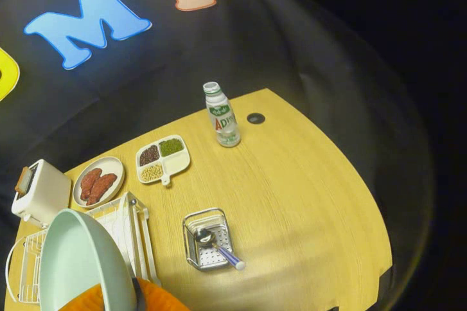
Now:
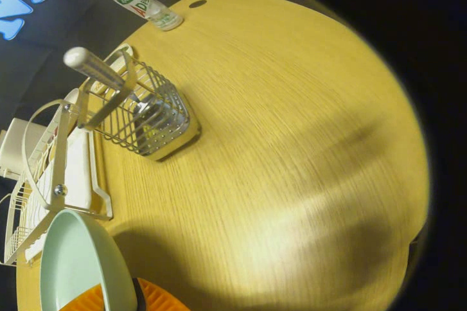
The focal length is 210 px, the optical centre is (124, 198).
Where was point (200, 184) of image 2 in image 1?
[224, 296]
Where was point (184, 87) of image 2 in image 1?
[226, 224]
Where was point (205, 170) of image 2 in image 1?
[229, 289]
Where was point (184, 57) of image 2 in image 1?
[229, 189]
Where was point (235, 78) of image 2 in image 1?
[260, 236]
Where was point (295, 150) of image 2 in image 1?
[272, 291]
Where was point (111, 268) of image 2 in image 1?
on the gripper
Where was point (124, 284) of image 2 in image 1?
on the gripper
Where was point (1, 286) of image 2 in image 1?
out of view
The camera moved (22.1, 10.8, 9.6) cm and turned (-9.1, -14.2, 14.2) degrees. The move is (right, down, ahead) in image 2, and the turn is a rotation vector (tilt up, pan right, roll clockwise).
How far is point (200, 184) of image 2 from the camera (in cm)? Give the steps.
Same point in image 1: (224, 296)
Lens distortion: too large to triangulate
Depth ≈ 17.5 cm
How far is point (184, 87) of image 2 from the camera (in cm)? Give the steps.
Same point in image 1: (226, 224)
Lens distortion: too large to triangulate
Depth ≈ 23.6 cm
